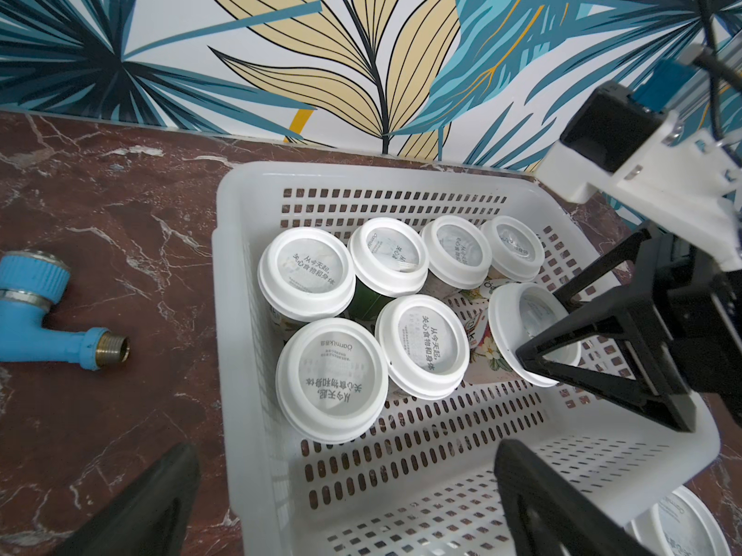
The range from the camera to the small blue tap fitting is 20.7 cm.
Taken left-right from the claw, the small blue tap fitting is located 21.9 cm left.
From the hand's current position, the pale basket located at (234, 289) is to the left.
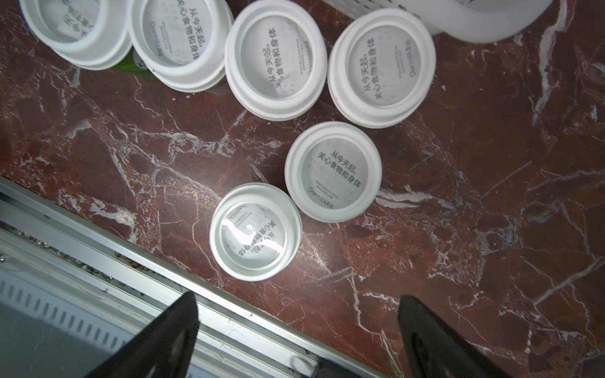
The range from the camera to the aluminium rail located at (99, 262) is 24.8 cm.
Taken left-right from the claw, the aluminium rail located at (99, 262) is located 23.3 cm left.
